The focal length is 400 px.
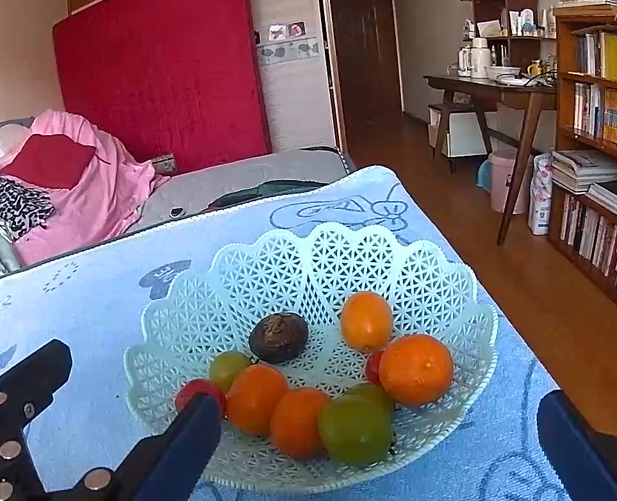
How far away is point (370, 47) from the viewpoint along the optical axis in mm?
4853

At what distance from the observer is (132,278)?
16.70 inches

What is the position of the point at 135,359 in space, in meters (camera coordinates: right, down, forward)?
(-0.104, 0.060, 0.210)

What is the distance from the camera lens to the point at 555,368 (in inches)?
39.63

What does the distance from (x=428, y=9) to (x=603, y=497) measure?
4350 mm

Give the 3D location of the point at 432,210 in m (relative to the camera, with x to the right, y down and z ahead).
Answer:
(0.702, -0.236, 2.167)

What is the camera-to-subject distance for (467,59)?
1.973 m

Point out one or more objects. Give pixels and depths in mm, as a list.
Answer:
- wooden floor (605, 326): 1094 mm
- desk (494, 86): 1468 mm
- pale green lattice basket (317, 263): 308 mm

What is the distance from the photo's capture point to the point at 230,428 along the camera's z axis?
207 millimetres

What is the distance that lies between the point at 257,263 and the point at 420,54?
446.7 cm

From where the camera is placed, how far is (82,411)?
0.256 m

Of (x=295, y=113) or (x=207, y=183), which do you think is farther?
(x=295, y=113)

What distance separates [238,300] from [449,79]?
2221 millimetres

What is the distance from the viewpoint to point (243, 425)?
197 mm

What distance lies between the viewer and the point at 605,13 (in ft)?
2.909

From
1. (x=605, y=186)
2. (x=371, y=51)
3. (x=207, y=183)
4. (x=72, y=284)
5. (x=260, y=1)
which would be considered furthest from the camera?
(x=371, y=51)

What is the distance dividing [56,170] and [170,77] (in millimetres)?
1554

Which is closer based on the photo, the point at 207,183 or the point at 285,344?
the point at 285,344
